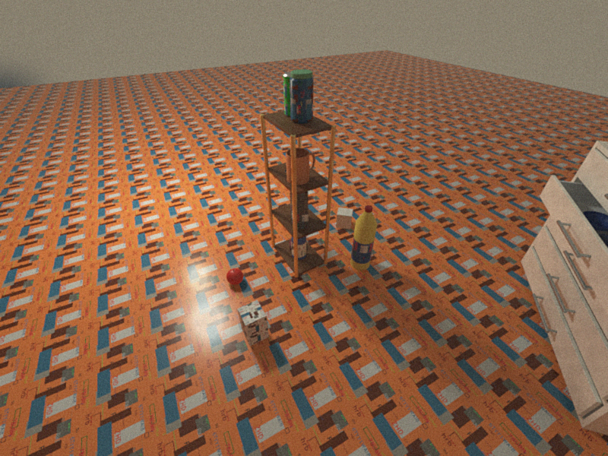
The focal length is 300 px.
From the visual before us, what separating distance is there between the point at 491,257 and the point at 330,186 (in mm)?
883

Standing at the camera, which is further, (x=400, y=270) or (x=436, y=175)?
(x=436, y=175)

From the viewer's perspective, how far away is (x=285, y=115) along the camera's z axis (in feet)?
3.516

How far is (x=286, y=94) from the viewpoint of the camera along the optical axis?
39.87 inches

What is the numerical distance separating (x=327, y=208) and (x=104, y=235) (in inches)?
46.38

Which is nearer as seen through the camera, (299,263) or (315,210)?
(299,263)

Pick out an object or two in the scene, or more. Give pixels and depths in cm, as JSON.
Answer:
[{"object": "bottle", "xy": [363, 239], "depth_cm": 123.6}, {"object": "jar", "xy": [302, 96], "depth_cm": 94.2}, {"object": "box", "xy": [344, 218], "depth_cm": 153.9}]

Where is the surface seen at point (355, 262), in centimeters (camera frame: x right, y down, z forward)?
(22.7, 15.3, 133.2)

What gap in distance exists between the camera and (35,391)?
3.090 ft

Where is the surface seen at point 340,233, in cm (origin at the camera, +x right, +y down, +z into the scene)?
(19.0, 2.9, 154.7)

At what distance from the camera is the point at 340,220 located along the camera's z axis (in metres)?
1.553

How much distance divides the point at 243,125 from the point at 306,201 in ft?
6.324

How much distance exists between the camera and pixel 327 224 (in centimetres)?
123.0

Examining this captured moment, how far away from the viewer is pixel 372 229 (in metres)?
1.205

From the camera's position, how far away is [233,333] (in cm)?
110.1

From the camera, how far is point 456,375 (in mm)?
980

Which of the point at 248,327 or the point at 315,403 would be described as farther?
the point at 248,327

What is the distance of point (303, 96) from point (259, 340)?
0.835 meters
